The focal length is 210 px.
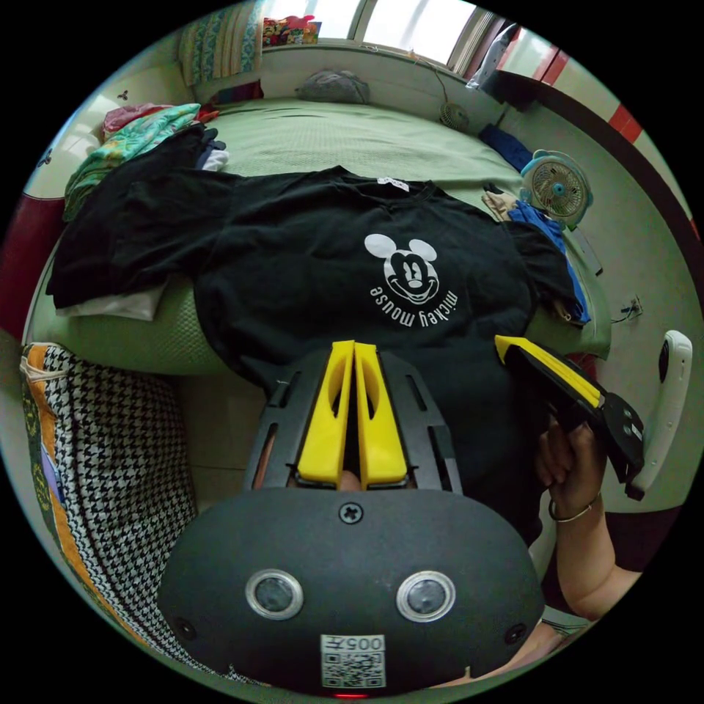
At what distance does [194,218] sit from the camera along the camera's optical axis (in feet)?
0.657

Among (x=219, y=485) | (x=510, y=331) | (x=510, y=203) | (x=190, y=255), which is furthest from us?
(x=219, y=485)

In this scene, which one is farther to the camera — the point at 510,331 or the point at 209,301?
the point at 510,331

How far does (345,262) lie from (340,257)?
0.037 ft

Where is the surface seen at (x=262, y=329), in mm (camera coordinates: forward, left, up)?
(227, 111, 31)

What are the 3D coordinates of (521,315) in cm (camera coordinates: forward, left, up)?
(29.3, -29.6, 7.2)

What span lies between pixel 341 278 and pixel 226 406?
562mm

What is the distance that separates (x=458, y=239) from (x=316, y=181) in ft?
0.893

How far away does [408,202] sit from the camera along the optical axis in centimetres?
31.0

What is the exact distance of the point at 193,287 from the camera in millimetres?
215

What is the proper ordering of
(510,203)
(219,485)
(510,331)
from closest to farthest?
1. (510,331)
2. (510,203)
3. (219,485)

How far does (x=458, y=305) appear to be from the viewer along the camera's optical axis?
0.272 metres

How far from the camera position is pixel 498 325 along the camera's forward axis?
27.8cm

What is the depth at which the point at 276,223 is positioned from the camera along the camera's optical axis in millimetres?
254

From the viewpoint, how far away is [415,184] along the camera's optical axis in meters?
0.315

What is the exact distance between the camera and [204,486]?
1.638 feet

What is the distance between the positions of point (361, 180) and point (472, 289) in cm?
27.9

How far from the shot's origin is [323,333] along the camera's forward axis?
0.244 m

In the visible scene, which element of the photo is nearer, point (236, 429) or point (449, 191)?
point (449, 191)

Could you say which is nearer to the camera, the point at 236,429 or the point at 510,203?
the point at 510,203

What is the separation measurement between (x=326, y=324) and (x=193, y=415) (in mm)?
634

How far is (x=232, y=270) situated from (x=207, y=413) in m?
0.548

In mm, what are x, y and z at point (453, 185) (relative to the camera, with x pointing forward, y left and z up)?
(354, -231, 406)
